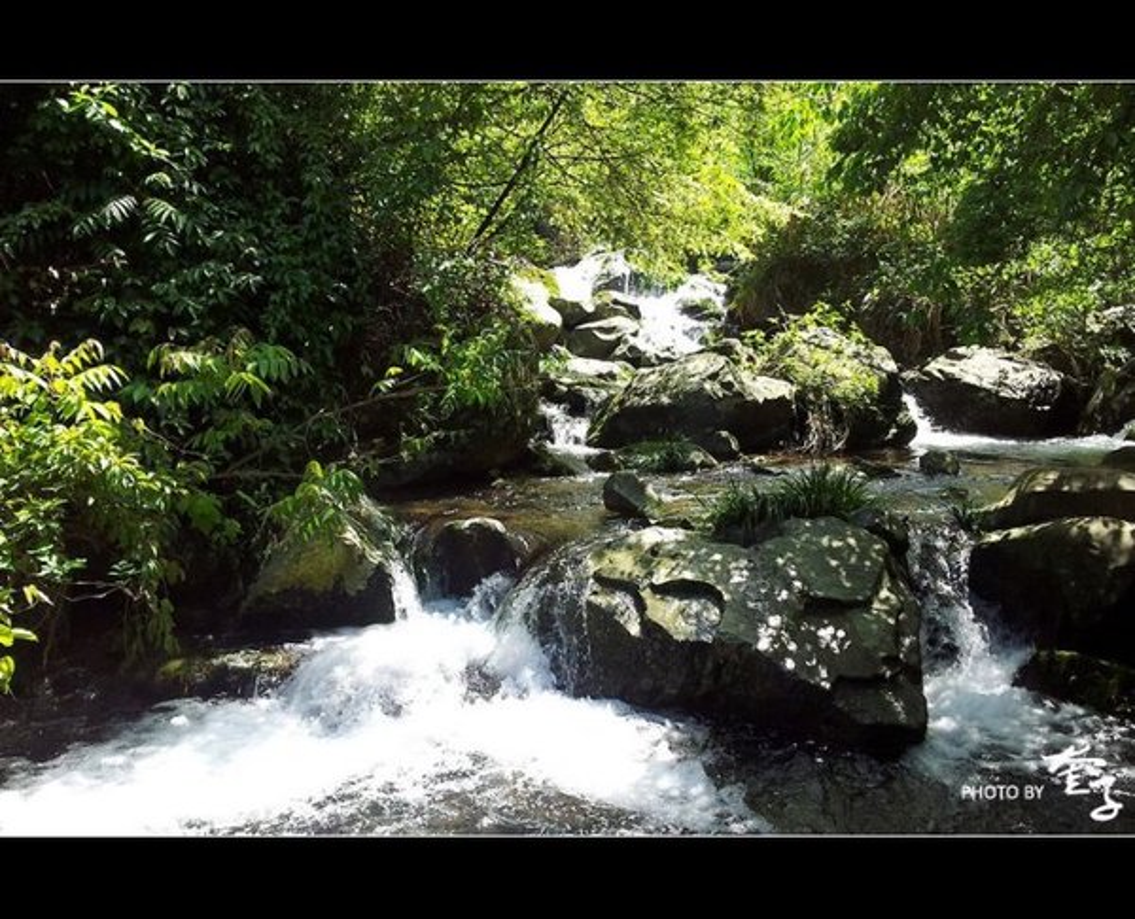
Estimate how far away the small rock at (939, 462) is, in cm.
687.9
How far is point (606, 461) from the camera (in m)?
7.777
